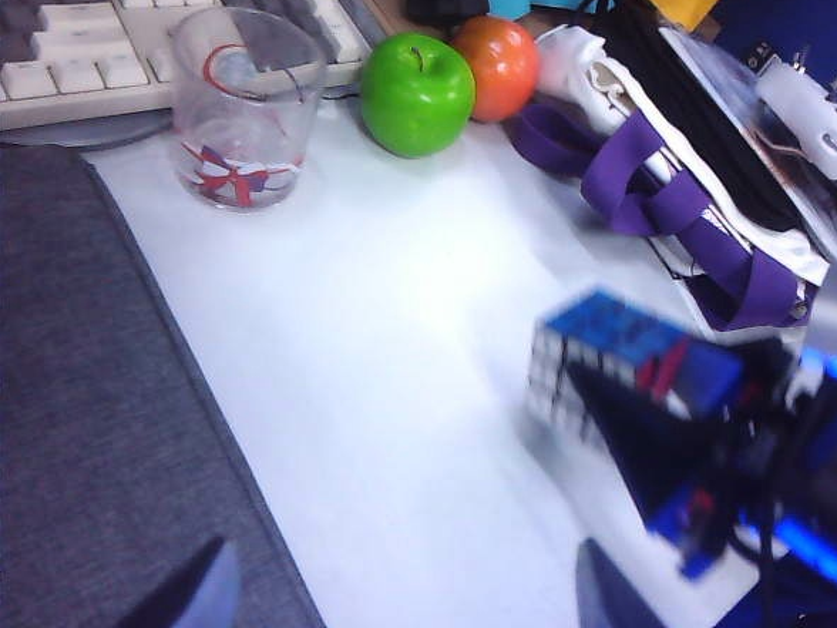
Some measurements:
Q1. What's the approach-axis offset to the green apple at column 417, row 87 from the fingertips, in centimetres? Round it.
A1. 37 centimetres

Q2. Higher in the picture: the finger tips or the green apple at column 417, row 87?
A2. the green apple at column 417, row 87

